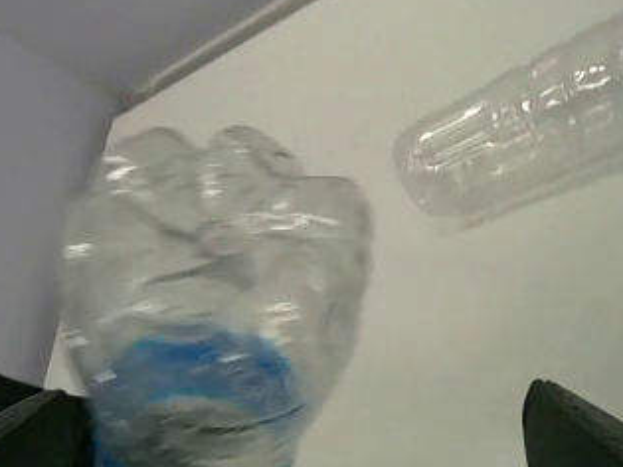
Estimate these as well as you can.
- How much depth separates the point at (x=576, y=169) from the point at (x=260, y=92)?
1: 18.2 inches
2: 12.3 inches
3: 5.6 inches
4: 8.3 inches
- 2
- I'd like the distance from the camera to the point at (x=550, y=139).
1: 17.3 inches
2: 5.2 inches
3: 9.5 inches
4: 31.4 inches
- 1
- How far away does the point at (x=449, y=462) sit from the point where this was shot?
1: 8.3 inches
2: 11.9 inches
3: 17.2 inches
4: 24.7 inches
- 3
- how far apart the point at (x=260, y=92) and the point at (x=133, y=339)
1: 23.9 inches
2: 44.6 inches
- 1
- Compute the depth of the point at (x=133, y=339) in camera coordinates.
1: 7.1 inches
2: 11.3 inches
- 1
